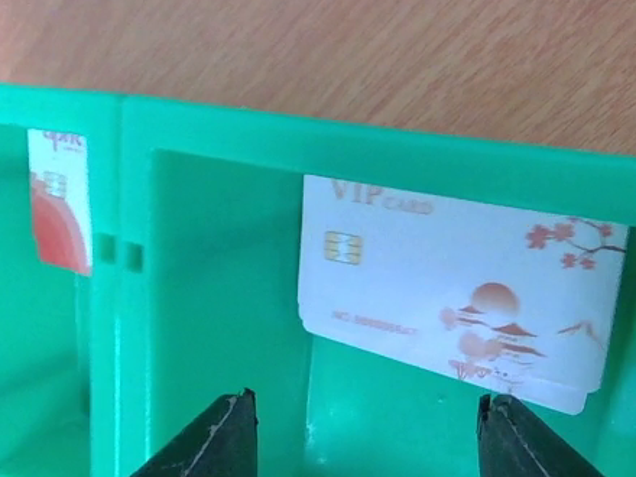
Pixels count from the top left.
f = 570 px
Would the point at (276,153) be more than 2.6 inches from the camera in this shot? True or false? True
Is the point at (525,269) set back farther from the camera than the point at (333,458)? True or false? False
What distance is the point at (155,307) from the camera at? About 5.1 inches
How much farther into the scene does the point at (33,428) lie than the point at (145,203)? About 5.1 inches
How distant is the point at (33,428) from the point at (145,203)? About 7.1 inches
